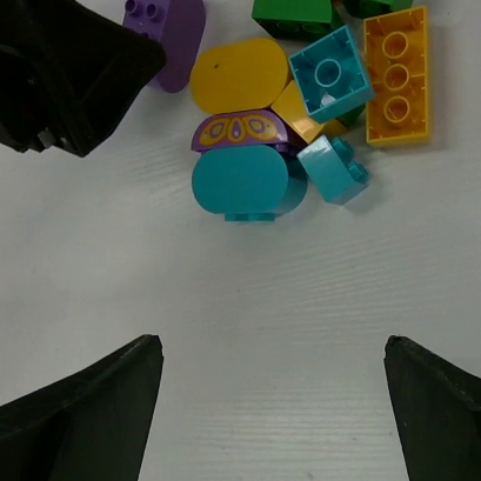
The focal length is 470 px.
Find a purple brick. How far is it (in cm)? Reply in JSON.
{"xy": [253, 126], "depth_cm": 25.6}
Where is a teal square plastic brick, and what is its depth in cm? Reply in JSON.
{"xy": [331, 77], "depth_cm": 22.2}
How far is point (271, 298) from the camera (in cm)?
29.7
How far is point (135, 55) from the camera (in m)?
0.24
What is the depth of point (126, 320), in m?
0.35
